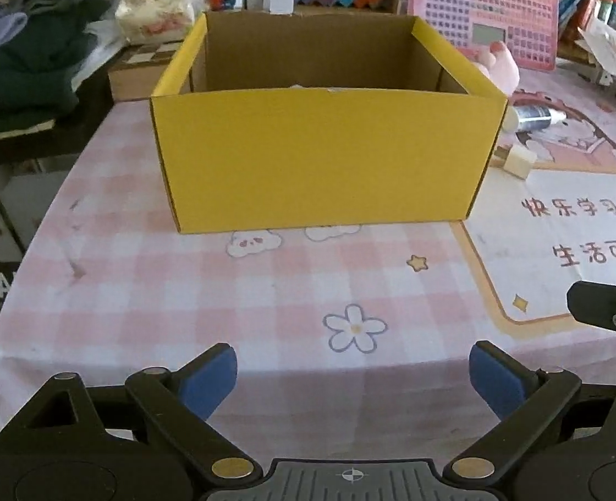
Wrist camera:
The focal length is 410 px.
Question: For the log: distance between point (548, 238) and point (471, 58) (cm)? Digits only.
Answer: 47.1

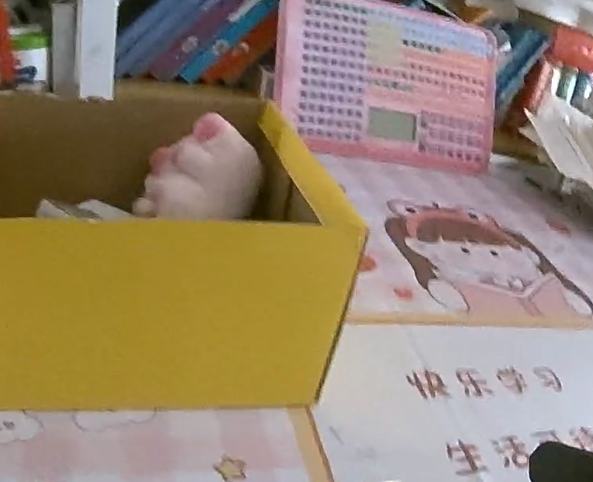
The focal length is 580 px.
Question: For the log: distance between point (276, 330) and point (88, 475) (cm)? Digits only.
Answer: 12.1

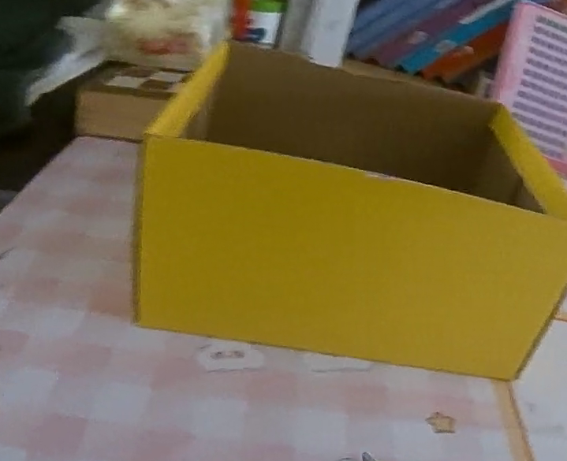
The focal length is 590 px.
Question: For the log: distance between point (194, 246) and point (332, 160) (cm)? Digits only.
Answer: 22.7

